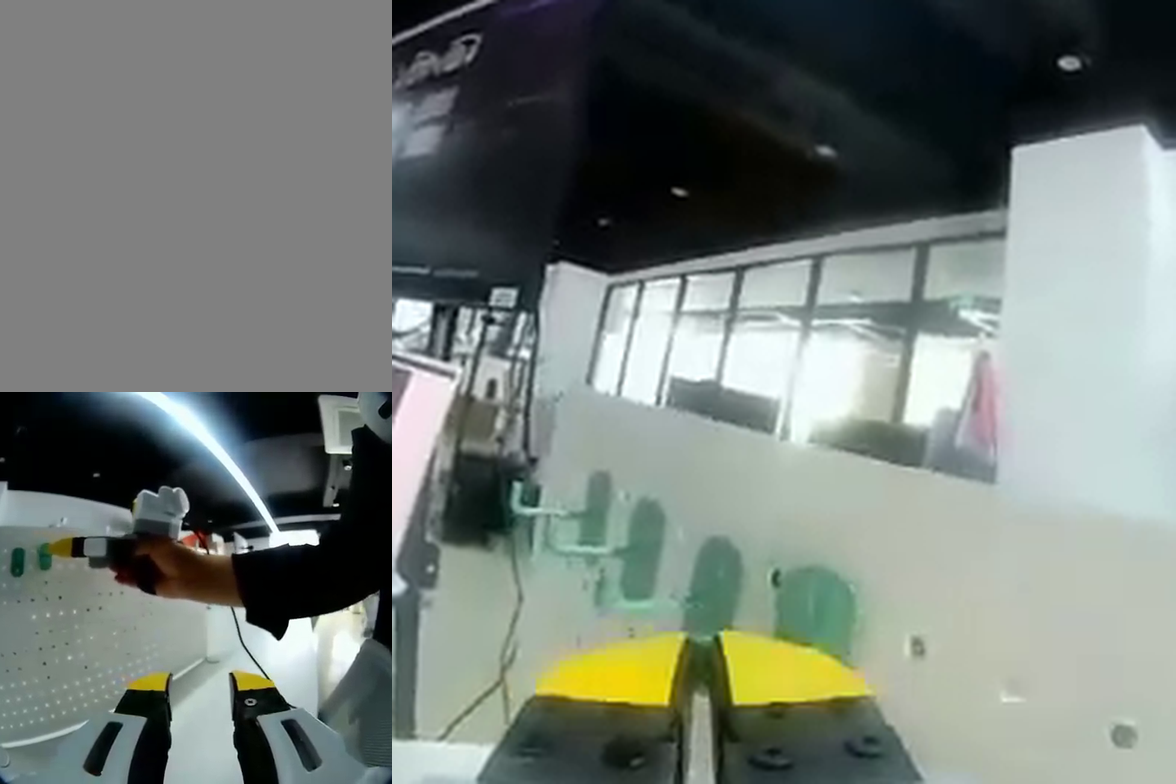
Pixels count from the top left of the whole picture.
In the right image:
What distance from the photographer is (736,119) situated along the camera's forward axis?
3.097m

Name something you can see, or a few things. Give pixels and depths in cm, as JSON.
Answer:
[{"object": "green chair", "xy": [714, 576], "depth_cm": 19.2}]

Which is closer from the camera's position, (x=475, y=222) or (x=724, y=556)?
(x=724, y=556)

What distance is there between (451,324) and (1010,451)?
233.8 centimetres

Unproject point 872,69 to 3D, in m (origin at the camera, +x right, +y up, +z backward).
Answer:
(0.441, 1.441, -2.525)

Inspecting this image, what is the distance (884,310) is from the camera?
4133 mm

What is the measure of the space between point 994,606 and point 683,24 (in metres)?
2.817

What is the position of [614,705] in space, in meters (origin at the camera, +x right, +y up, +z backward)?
(-0.026, -0.053, -0.092)

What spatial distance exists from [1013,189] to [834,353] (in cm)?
191.1

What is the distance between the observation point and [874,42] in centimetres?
234.9

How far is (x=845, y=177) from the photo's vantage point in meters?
3.541

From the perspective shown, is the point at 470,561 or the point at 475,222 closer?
the point at 475,222

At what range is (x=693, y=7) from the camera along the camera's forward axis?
88.32 inches

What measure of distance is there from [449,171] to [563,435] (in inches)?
13.55

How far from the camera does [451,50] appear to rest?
53.0cm

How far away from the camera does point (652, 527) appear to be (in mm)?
227

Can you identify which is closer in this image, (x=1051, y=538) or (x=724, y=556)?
(x=1051, y=538)

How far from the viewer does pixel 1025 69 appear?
7.461 feet
